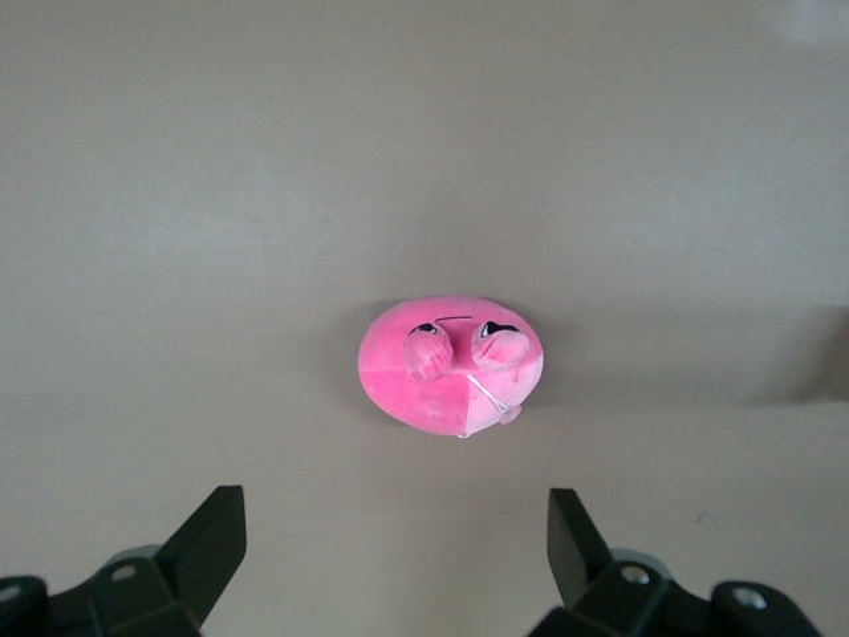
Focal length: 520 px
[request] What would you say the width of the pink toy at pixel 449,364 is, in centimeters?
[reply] roughly 17.9 cm
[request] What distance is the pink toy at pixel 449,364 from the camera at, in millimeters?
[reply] It's roughly 446 mm from the lens.
